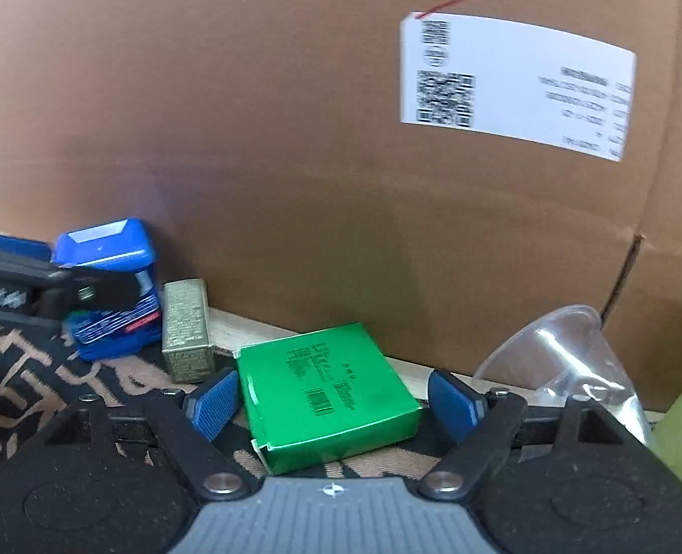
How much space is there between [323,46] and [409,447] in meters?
0.155

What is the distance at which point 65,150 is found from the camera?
0.631ft

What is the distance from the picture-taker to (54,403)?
136mm

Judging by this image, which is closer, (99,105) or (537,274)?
(537,274)

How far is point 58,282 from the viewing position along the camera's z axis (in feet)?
0.362

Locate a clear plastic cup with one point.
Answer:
(564, 360)

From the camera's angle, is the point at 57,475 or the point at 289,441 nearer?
the point at 57,475

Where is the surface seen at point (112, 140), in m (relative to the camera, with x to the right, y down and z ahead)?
(-0.127, -0.077, 0.172)

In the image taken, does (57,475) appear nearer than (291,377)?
Yes

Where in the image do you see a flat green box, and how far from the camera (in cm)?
(328, 395), 13.9 cm

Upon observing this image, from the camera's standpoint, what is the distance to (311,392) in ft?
0.459

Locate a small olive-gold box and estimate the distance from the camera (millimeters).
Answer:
[187, 330], 164 millimeters

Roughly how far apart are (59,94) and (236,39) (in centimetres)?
14.9

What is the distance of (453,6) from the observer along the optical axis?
9.2cm

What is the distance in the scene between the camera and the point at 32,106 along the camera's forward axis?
0.605ft

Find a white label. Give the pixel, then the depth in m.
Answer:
(514, 83), 0.099 m

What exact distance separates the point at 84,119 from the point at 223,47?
11.5cm

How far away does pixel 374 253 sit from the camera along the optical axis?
0.152m

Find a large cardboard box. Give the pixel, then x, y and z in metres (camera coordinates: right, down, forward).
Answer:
(287, 143), at (-0.021, -0.052, 0.140)

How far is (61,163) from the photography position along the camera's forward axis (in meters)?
0.200

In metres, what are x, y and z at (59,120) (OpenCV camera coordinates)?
(-0.184, -0.105, 0.180)

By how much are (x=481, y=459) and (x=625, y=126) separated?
0.365 ft
